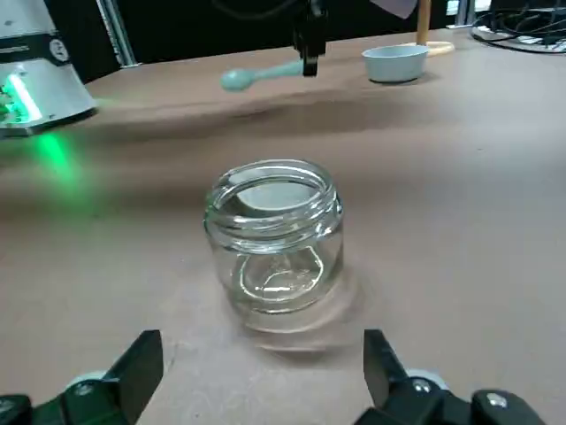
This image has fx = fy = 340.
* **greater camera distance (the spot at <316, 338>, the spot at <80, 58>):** spot at <80, 58>
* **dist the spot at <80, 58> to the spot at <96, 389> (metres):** 1.166
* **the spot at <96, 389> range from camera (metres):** 0.097
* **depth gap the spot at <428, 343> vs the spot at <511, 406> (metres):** 0.092
